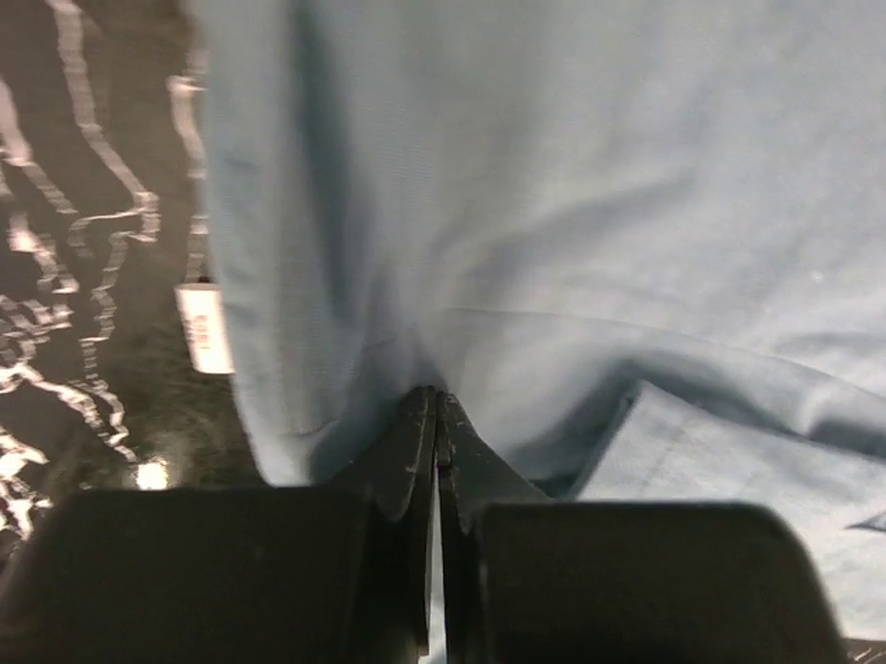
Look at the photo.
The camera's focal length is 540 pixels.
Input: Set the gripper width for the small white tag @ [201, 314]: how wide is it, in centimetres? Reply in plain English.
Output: Side to side, the width of the small white tag @ [201, 314] is about 1.1 centimetres.
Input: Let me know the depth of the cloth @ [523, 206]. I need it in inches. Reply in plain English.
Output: The camera is separated from the cloth @ [523, 206] by 4.9 inches.
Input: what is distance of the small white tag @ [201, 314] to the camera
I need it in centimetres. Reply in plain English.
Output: The distance between the lens and the small white tag @ [201, 314] is 14.4 centimetres.
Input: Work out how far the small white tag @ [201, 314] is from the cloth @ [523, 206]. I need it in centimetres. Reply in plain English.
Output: The estimated distance from the cloth @ [523, 206] to the small white tag @ [201, 314] is 8.9 centimetres.
